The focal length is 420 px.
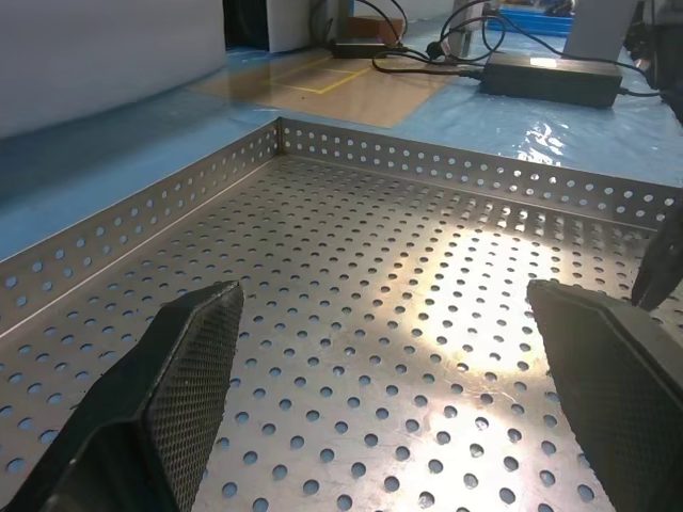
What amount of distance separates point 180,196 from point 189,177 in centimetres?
1.8

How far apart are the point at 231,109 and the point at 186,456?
0.565m

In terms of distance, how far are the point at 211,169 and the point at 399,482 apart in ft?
0.941

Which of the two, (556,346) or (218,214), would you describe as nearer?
(556,346)

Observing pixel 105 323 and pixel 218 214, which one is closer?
pixel 105 323

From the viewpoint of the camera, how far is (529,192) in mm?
369

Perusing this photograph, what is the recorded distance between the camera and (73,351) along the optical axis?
0.213 meters

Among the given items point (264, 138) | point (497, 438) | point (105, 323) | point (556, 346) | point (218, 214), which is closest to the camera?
point (556, 346)

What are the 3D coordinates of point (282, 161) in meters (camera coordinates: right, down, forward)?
(-0.065, -0.101, 0.429)

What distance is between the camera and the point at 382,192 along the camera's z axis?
1.246ft

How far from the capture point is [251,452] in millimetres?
178

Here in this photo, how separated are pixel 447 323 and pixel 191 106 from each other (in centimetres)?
49.7

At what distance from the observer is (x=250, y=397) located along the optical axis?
197mm

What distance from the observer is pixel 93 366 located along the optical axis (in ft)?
0.678

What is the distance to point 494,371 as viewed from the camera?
221 mm

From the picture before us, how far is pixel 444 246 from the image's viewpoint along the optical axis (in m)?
0.313

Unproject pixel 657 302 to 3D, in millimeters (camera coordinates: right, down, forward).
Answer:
(163, 23, 215)

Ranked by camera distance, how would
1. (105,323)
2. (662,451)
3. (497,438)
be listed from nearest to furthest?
(662,451) → (497,438) → (105,323)

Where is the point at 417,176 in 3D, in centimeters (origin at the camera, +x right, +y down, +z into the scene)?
(7.0, -8.0, 40.0)

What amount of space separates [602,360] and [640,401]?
1.0 centimetres

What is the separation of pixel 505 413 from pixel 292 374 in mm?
105

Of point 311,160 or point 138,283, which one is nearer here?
point 138,283

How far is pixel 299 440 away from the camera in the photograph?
18.5 cm
